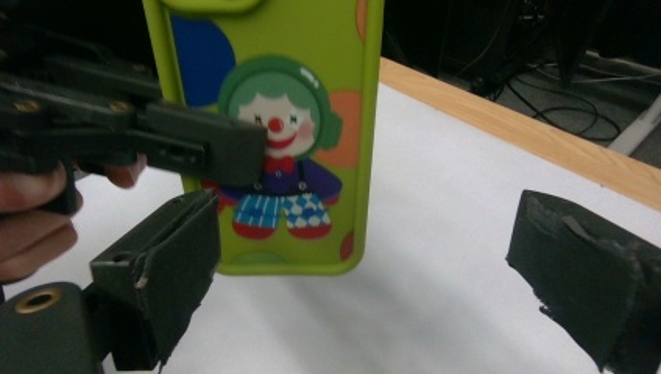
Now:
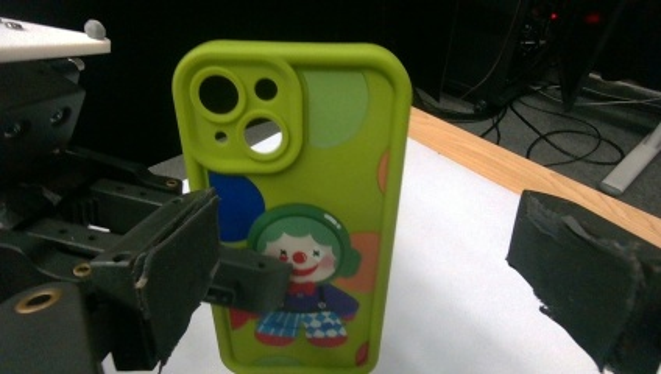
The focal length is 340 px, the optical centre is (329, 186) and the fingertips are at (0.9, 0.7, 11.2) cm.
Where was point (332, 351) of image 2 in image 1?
[316, 244]
